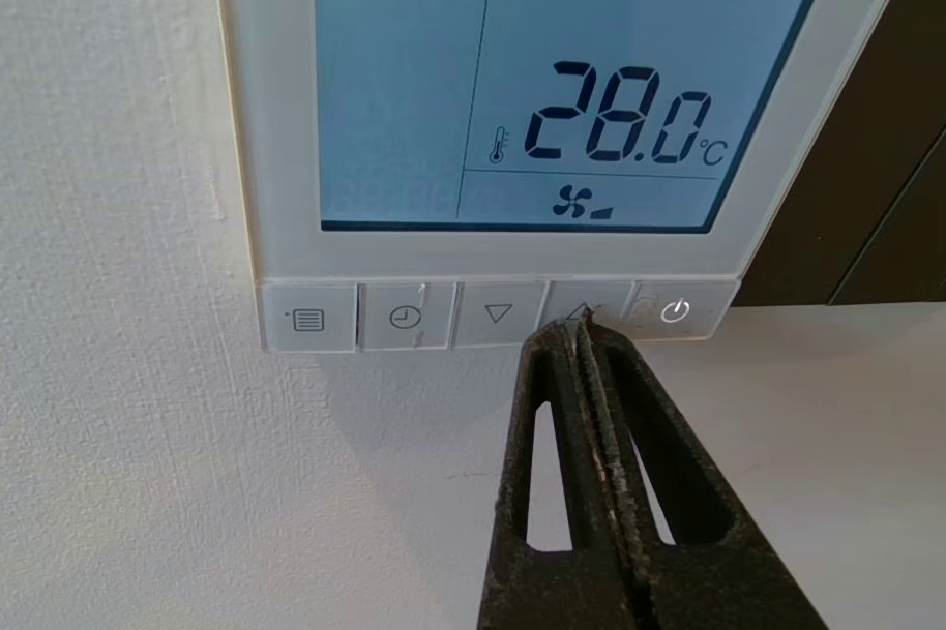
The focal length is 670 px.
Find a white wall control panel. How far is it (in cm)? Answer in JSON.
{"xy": [278, 156], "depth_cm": 8.9}
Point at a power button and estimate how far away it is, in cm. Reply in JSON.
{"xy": [676, 311], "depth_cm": 11.9}
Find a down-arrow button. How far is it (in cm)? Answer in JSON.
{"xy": [498, 313], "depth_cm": 11.3}
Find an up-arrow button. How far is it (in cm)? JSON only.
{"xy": [578, 306], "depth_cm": 11.5}
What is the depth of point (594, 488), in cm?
9.2
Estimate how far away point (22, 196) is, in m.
0.10
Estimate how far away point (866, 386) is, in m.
0.18
